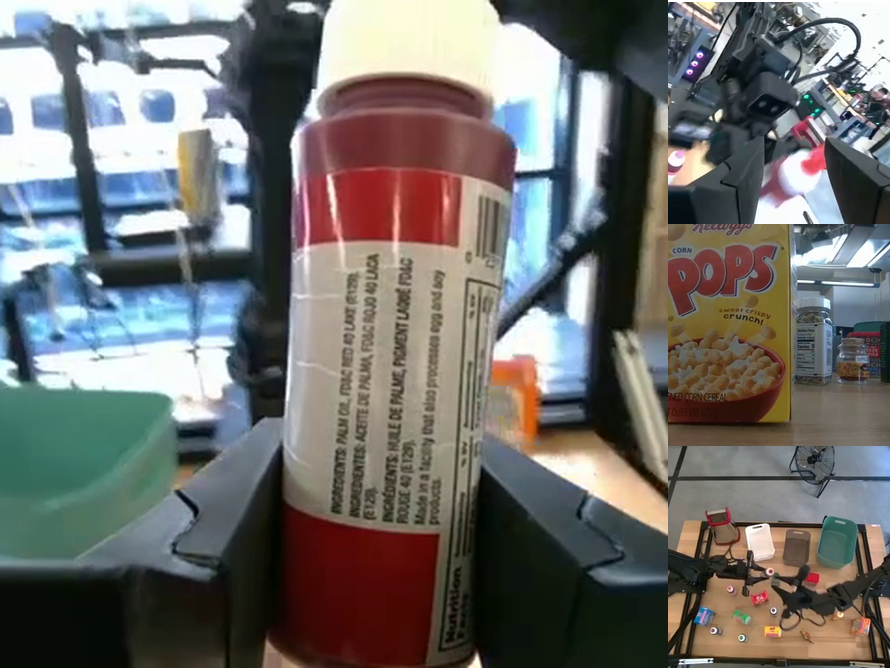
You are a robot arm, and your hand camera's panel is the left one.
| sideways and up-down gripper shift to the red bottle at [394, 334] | Right 0.002 m and up 0.029 m |
